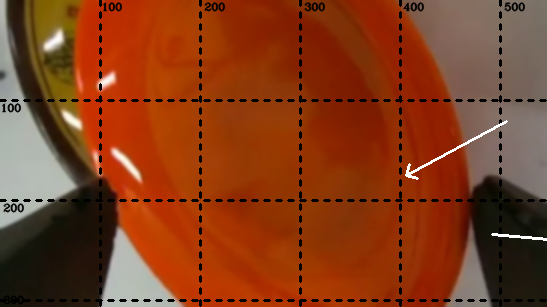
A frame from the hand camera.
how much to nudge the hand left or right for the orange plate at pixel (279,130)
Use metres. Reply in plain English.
My estimate is 0.003 meters left.
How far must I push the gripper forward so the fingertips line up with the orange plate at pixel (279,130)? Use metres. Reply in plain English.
Roughly 0.035 meters.
